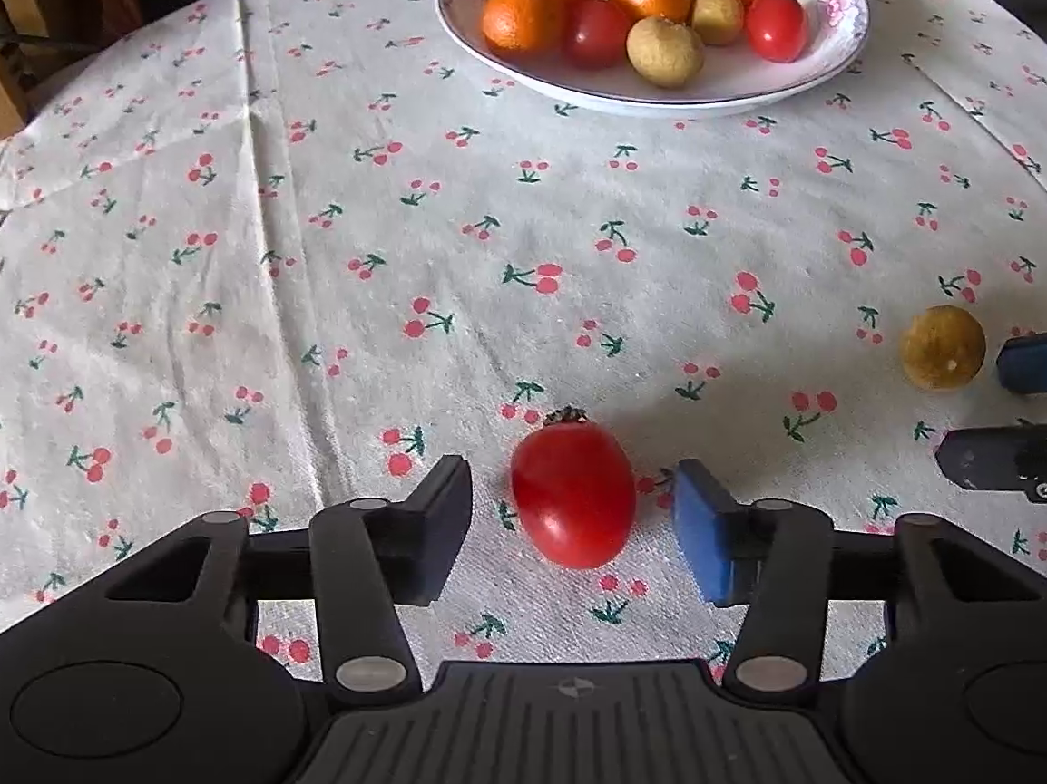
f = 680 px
- the cherry tomato at column 573, row 492 width (real) (cm): 2.7
- shallower of the cherry tomato at column 573, row 492 and the cloth-covered counter at column 396, row 214: cherry tomato
- the plate at column 846, row 5 depth value (cm): 25.0
- dist the cherry tomato at column 573, row 492 to the plate at column 846, row 5 (cm): 23.4
